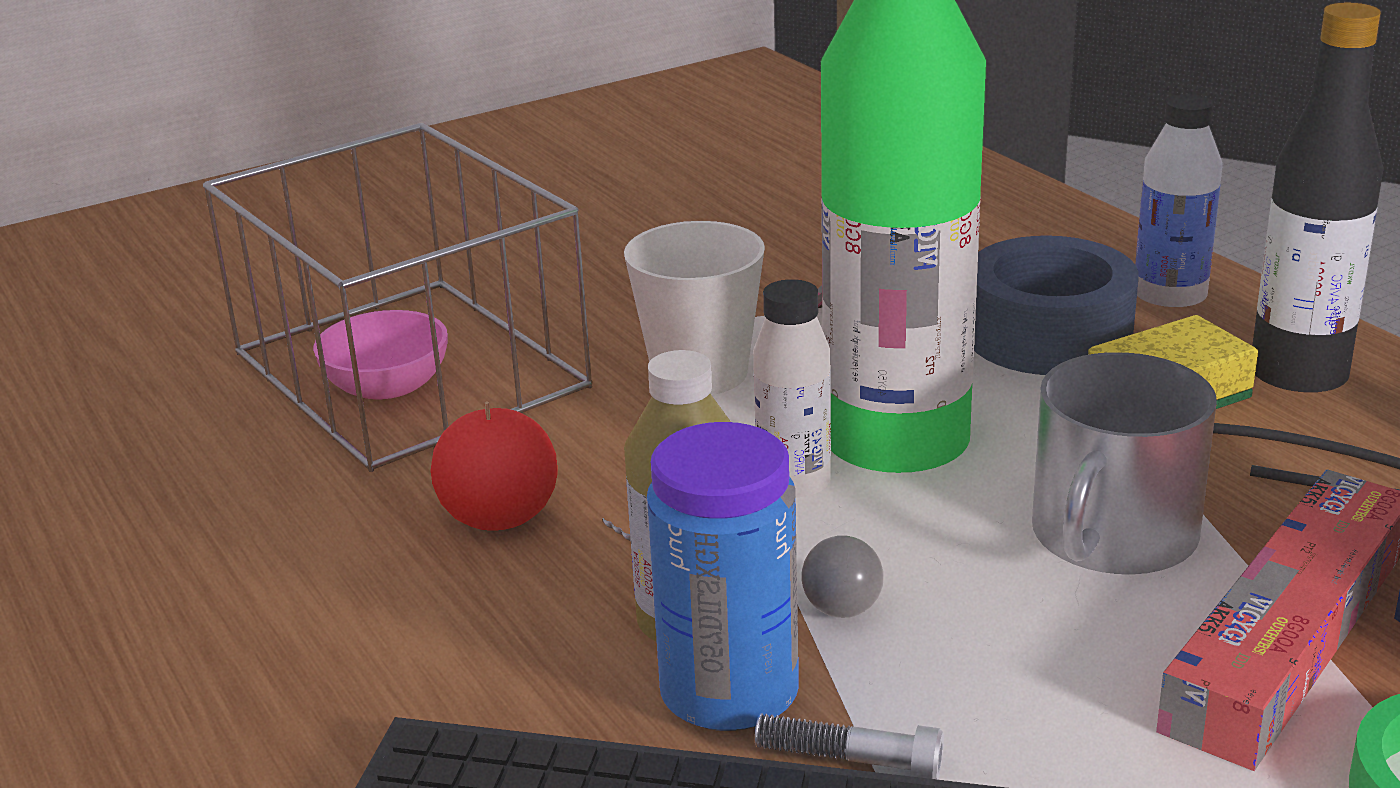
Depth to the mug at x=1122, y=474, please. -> 0.876 metres.
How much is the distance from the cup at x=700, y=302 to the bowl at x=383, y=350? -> 0.231 metres
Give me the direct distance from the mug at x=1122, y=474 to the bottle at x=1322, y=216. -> The distance is about 0.245 metres.
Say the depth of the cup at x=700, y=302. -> About 1.045 metres from the camera.
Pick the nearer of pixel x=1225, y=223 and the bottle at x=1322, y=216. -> The bottle at x=1322, y=216 is in front.
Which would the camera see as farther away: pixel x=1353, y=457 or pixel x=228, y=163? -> It would be pixel x=228, y=163.
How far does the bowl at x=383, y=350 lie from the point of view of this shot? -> The bowl at x=383, y=350 sits about 1.140 metres away.
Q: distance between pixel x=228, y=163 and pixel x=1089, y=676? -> roughly 0.913 metres
